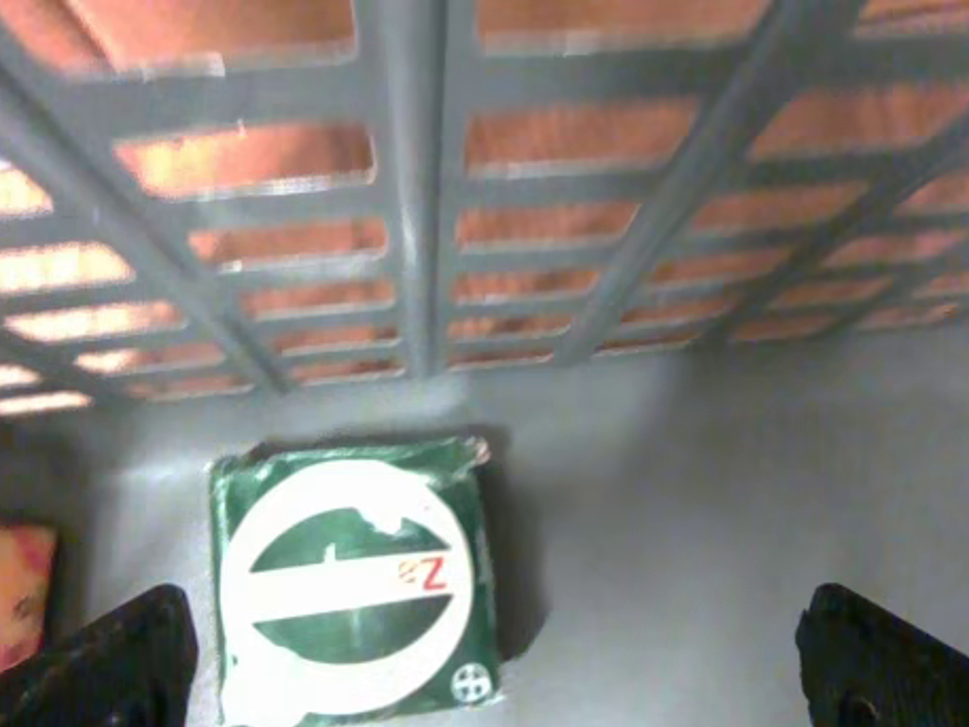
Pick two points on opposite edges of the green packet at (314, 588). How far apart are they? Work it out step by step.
Actual span ~ 6.2 cm
Edges: (217, 593), (493, 579)
Apparent span = sqrt((493 - 217)**2 + (593 - 579)**2) = 276 px
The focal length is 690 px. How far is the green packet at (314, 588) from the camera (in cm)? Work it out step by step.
Distance from the camera = focal length * actual span / apparent span = 690 * 6.2 / 276 = 15.5 cm
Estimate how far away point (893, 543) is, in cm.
19.1
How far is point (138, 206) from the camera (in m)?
0.085
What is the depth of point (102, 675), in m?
0.078
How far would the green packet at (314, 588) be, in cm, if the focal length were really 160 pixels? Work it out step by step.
Distance from the camera = focal length * actual span / apparent span = 160 * 6.2 / 276 = 3.6 cm
